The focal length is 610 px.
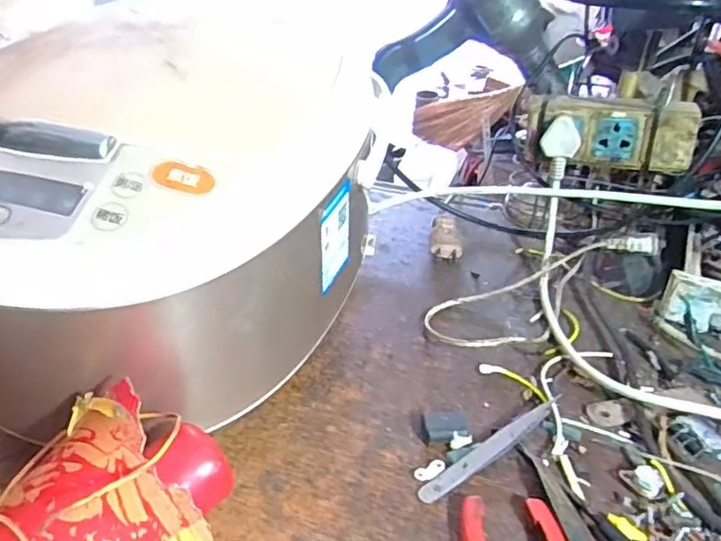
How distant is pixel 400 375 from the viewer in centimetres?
45.4

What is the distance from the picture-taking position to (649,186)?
57.9 cm

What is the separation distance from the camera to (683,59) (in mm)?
572

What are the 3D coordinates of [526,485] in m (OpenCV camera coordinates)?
(0.101, 0.130, 0.377)

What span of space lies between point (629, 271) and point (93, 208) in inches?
17.48

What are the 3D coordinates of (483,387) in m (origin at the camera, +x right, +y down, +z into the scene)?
(0.089, 0.084, 0.447)

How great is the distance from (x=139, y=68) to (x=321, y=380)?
24.1 cm

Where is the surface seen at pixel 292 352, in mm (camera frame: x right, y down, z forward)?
(-43, 51, 385)

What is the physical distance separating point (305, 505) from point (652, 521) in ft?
0.654

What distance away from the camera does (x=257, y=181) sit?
1.132ft

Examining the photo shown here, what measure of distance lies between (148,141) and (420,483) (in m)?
0.256

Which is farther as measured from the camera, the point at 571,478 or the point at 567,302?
the point at 567,302

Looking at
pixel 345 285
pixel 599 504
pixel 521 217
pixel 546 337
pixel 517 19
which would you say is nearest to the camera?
pixel 599 504

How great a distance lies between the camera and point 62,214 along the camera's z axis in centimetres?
27.5

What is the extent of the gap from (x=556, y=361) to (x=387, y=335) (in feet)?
0.424

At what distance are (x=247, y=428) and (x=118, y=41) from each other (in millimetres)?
255

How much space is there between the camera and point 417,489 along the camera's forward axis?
0.372 meters

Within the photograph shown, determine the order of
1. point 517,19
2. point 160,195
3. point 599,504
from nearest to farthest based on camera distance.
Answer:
point 160,195
point 599,504
point 517,19

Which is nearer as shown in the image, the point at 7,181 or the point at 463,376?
the point at 7,181

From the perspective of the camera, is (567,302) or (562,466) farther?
(567,302)

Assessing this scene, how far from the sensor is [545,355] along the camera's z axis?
476mm

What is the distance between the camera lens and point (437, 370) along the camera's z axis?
460 millimetres

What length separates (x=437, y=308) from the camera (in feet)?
1.688
